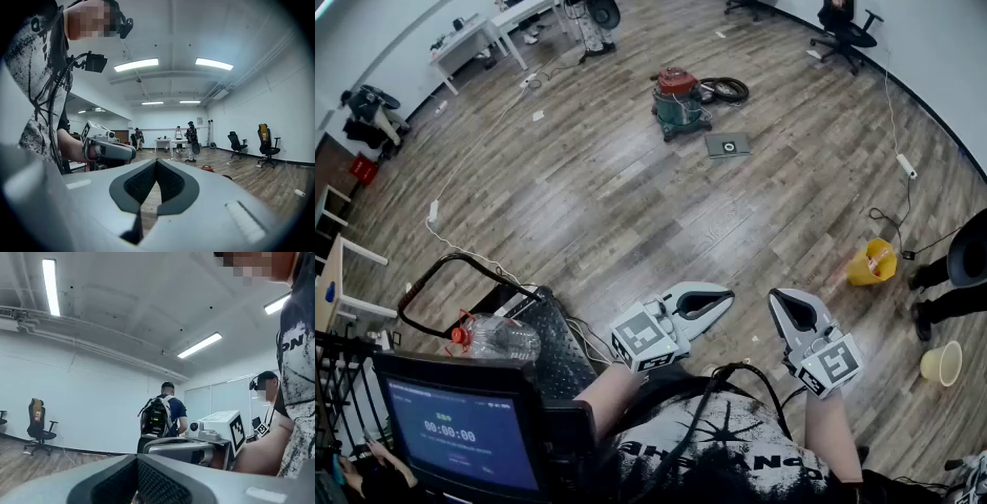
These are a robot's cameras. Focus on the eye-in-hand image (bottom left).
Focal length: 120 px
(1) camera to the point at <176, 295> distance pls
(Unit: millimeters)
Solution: 2654mm.
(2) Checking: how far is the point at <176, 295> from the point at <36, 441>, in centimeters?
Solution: 487.9cm.
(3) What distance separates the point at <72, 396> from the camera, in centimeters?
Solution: 271.1cm.
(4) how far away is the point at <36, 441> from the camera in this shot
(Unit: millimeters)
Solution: 1882mm.
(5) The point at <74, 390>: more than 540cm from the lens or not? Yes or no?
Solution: No.
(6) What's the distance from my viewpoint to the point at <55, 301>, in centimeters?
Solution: 156.9cm.
